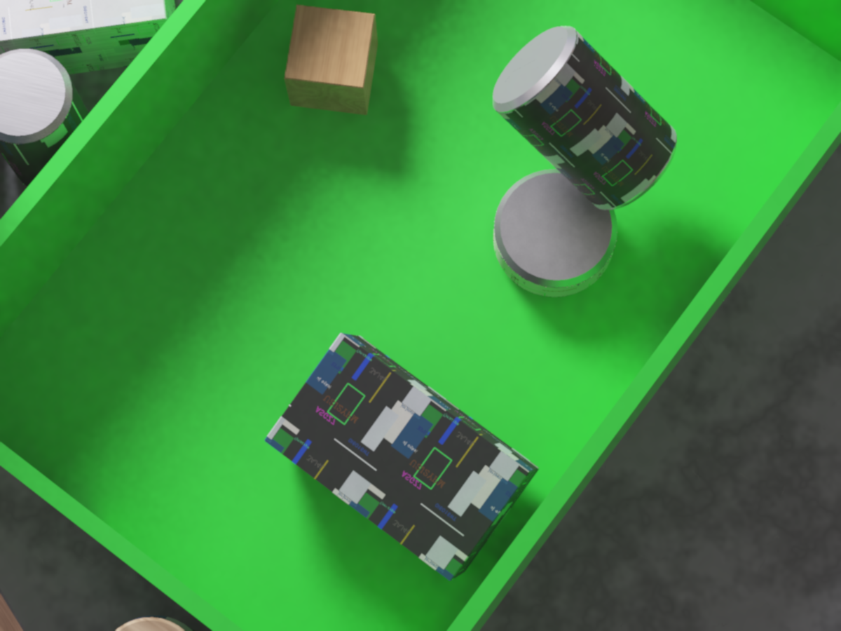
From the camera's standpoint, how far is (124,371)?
52.99 inches

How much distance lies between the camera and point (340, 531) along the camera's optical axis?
1317 millimetres

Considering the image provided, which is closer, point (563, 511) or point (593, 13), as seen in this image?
point (563, 511)

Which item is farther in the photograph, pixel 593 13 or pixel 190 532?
pixel 593 13

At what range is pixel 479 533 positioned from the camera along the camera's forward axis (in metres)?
1.245

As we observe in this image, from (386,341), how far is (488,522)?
0.555ft

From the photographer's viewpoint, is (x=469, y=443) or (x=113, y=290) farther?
(x=113, y=290)

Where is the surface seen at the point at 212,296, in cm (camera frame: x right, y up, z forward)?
(-14.6, 1.3, 135.8)

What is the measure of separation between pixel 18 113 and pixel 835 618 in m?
0.638

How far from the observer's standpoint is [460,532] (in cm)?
124.7

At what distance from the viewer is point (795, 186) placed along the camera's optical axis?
1.248 metres

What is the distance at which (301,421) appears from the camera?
4.159 feet

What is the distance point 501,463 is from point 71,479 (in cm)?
30.4

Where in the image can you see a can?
[584,118]

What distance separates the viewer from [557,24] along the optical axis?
1.403 m

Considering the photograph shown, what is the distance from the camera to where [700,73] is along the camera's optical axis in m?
1.392

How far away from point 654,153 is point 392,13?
0.246 meters

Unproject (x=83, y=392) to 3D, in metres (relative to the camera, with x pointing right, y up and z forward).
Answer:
(-0.234, -0.054, 1.343)
